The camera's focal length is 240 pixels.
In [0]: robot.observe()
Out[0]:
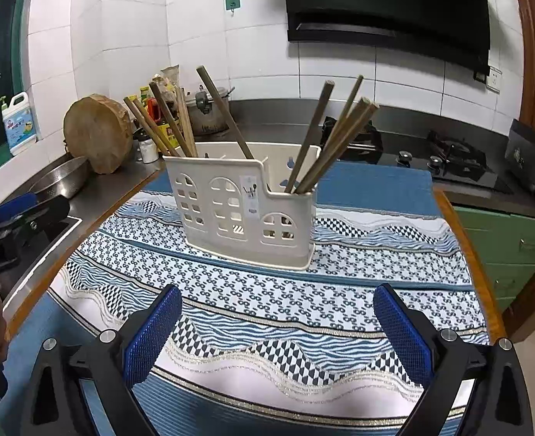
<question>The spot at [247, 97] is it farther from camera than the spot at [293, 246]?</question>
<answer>Yes</answer>
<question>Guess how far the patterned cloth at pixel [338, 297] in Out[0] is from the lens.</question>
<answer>It's about 262 millimeters away.</answer>
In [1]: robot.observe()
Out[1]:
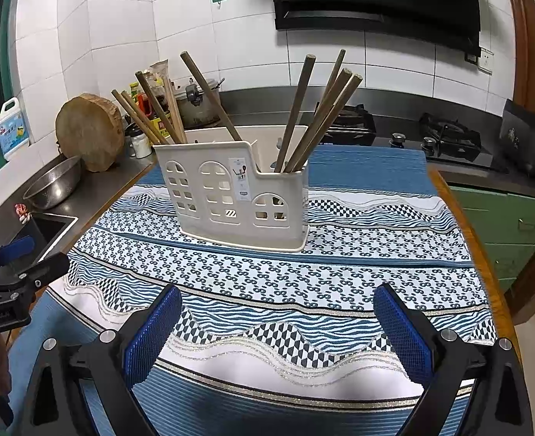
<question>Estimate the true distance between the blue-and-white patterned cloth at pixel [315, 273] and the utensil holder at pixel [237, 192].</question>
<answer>131 millimeters</answer>
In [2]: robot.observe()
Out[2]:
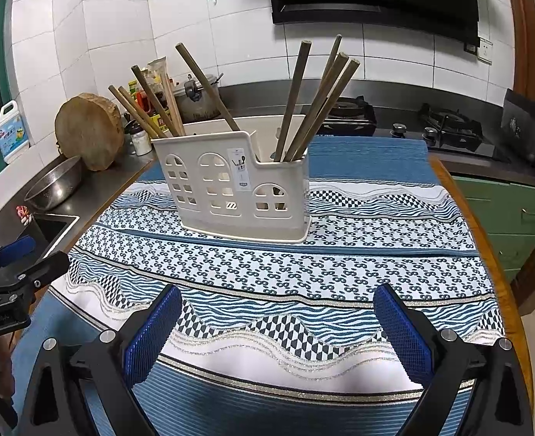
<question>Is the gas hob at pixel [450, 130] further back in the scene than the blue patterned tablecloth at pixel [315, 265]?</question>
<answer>Yes</answer>
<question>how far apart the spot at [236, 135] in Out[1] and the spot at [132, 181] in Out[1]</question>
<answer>I'd say 497 millimeters.</answer>
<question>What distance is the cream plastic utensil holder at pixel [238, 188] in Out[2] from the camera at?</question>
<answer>That's 266 millimeters.</answer>
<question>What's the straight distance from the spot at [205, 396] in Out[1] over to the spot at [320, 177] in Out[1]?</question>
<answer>Around 402 millimeters, point to point.</answer>
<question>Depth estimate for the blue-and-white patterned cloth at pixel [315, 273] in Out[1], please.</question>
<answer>I'd say 274 millimeters.</answer>
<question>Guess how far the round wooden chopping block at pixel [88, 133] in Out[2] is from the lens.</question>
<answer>Somewhere near 616 millimeters.</answer>
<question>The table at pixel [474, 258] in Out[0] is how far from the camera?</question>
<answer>Approximately 279 millimeters.</answer>
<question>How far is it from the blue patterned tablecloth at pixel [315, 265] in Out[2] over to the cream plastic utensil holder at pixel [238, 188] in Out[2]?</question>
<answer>It comes to 126 millimeters.</answer>
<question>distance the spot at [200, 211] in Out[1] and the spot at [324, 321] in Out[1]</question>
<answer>Estimated: 204 millimeters.</answer>
